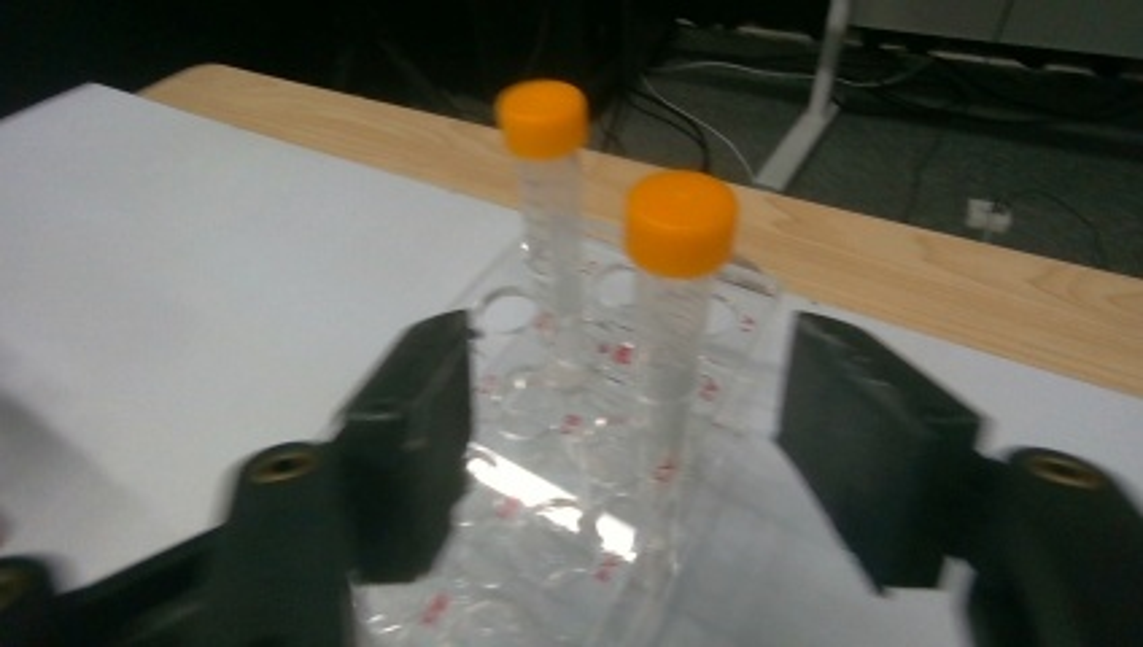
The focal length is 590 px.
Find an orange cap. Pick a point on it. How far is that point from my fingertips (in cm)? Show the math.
Where the fingertips would meet: pixel (617, 357), depth ≈ 11.2 cm
Orange cap: pixel (680, 203), depth ≈ 10.7 cm
Forward = object depth - fingertip depth = 10.7 - 11.2 = -0.5 cm
Right of the fingertips ≈ 1.1 cm
Down from the fingertips ≈ -2.8 cm
Distance = sqrt(forward^2 + right^2 + down^2) = sqrt((-0.5)^2 + 1.1^2 + (-2.8)^2) = 3.0 cm
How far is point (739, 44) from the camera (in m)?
1.88
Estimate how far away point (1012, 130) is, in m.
1.42
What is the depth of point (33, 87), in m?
0.94
